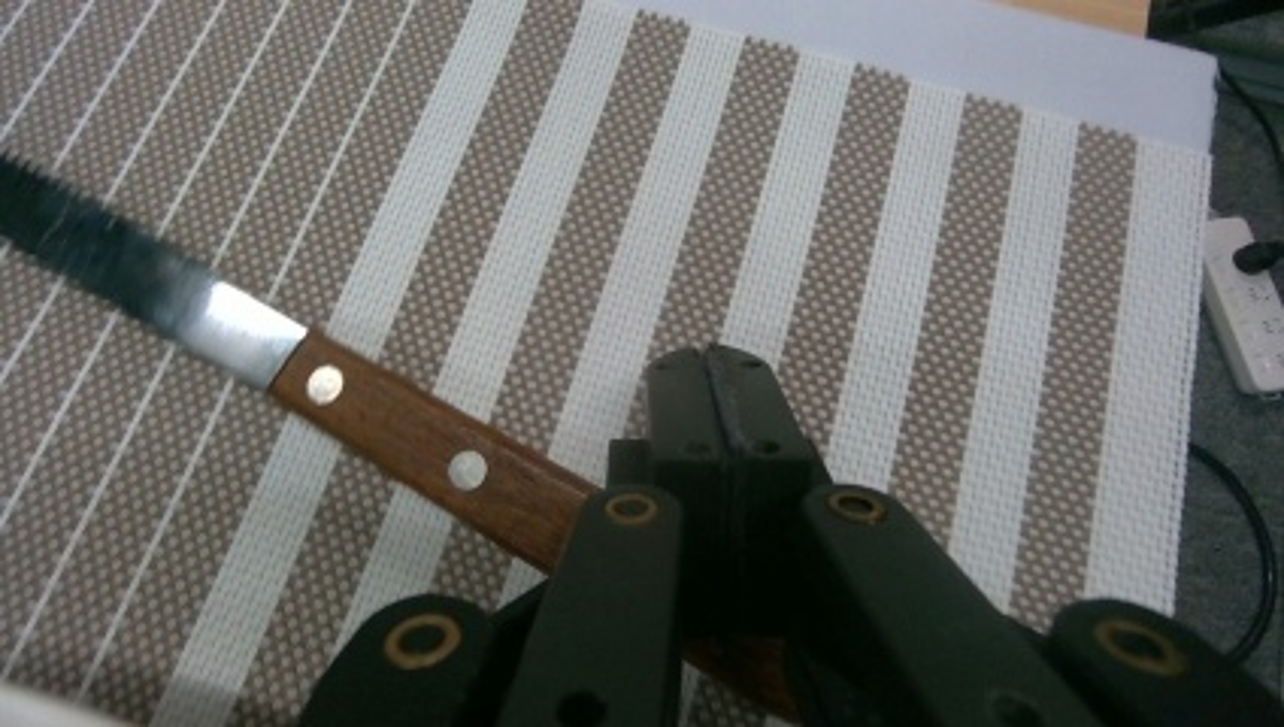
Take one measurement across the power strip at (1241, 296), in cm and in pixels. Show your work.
Real size ~ 22.1 cm
Edge pixels: (1217, 223), (1275, 395)
Apparent size = sqrt((1275 - 1217)**2 + (395 - 223)**2) = 182 px
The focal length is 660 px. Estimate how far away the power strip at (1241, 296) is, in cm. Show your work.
Depth = focal length * real size / apparent size = 660 * 22.1 / 182 = 80.1 cm
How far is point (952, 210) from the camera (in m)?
0.123
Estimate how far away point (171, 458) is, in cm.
11.1
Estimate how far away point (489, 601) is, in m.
0.105
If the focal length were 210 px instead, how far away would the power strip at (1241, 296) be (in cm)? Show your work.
Depth = focal length * real size / apparent size = 210 * 22.1 / 182 = 25.5 cm
